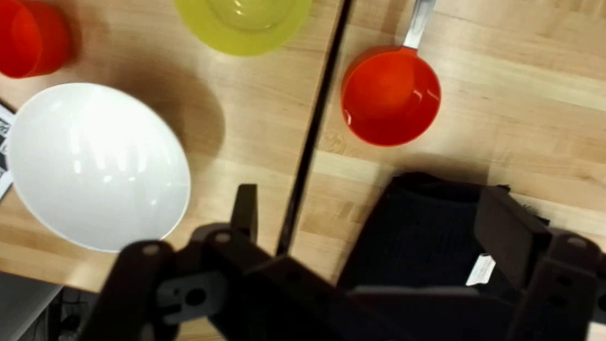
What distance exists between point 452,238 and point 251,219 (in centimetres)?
33.9

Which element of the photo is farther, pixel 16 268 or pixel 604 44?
pixel 16 268

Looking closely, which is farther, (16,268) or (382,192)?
(16,268)

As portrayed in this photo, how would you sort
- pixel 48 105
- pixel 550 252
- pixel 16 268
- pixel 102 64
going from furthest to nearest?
pixel 16 268 > pixel 102 64 > pixel 48 105 > pixel 550 252

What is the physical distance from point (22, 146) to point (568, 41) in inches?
20.43

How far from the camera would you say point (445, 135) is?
1.376 feet

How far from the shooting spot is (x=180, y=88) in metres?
0.416

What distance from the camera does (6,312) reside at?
2.225 feet

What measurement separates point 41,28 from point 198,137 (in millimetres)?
172

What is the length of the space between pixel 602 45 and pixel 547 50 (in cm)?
4.8

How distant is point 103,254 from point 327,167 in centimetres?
31.0

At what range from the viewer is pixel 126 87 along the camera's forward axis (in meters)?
0.418

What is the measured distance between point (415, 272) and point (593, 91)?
25.1 cm

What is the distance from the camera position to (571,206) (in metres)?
0.445

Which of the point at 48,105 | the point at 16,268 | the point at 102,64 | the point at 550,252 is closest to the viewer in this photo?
the point at 550,252

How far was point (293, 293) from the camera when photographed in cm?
8.6

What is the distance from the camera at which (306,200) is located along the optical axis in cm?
46.0

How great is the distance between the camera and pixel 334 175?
17.52 inches

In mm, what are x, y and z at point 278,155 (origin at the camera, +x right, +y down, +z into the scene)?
(-27, -16, 440)

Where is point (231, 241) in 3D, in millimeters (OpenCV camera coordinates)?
(-20, 20, 115)

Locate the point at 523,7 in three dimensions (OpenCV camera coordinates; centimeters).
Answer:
(20.0, -14.8, 36.5)

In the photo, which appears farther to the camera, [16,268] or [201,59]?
[16,268]

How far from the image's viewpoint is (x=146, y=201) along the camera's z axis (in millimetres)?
424
